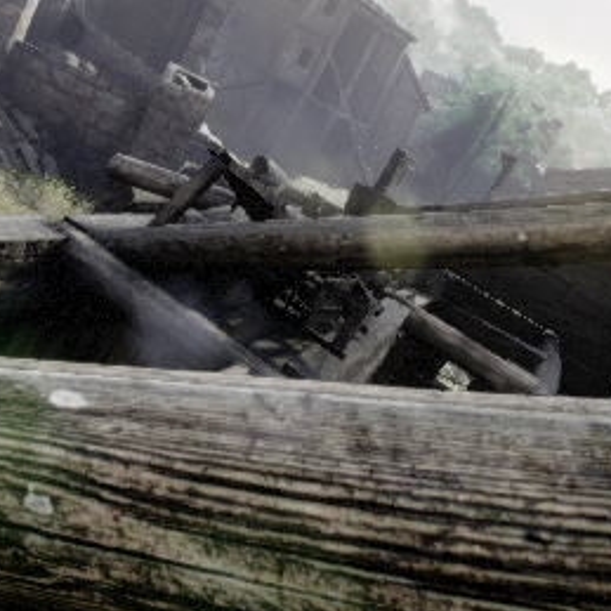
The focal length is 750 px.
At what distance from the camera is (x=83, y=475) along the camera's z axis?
109cm

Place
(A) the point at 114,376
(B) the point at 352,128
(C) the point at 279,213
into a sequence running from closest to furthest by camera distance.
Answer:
(A) the point at 114,376, (C) the point at 279,213, (B) the point at 352,128

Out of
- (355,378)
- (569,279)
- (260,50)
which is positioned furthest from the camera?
(260,50)

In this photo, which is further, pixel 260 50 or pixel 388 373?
pixel 260 50

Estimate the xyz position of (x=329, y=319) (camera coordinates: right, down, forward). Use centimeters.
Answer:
(22, 12, 723)

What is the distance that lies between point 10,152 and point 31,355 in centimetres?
1059

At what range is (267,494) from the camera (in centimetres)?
97

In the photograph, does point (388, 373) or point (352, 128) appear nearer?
point (388, 373)

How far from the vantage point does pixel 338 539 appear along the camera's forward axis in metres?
0.93

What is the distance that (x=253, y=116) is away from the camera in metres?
42.0

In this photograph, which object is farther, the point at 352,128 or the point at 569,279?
the point at 352,128

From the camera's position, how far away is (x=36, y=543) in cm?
112

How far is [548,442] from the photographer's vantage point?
0.92 m

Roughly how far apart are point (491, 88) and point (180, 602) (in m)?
59.0

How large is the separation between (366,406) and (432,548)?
23 cm

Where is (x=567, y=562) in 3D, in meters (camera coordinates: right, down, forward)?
(0.28, 0.28, 0.83)

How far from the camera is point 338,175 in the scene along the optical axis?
4312 cm

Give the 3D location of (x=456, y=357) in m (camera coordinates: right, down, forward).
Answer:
(2.08, 0.69, 10.44)

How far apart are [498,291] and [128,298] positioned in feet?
32.7

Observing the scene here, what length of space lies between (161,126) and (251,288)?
37.7 ft

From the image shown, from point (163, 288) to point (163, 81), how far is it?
1301 cm

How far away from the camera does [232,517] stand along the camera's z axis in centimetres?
99

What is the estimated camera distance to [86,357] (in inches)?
339
